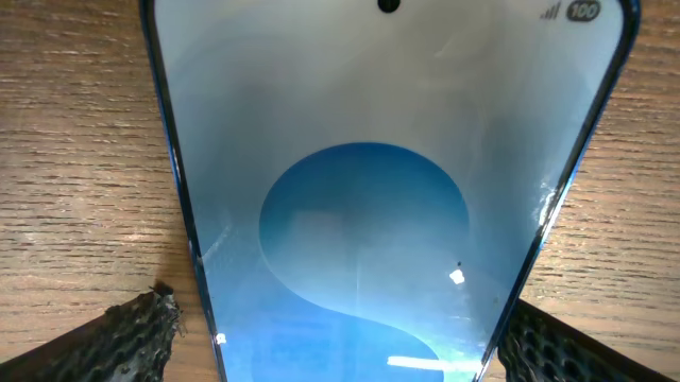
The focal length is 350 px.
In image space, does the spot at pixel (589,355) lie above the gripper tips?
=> nope
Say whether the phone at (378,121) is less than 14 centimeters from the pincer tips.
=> yep
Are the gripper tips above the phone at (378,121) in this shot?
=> nope
